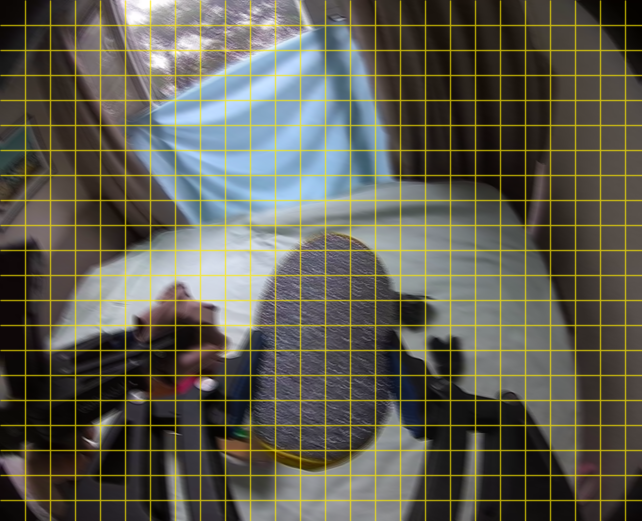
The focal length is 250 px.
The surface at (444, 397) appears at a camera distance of sixty-six millimetres.
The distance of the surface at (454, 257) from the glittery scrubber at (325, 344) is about four hundred ninety millimetres.
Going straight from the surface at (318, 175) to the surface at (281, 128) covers two hundred fifty-eight millimetres.
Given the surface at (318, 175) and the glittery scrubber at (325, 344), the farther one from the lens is the surface at (318, 175).
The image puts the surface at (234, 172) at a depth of one thousand twenty-six millimetres.
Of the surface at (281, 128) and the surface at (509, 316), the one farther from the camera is the surface at (281, 128).
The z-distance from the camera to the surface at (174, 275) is eight hundred twenty-two millimetres.
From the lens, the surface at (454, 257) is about four hundred eighty-nine millimetres away.
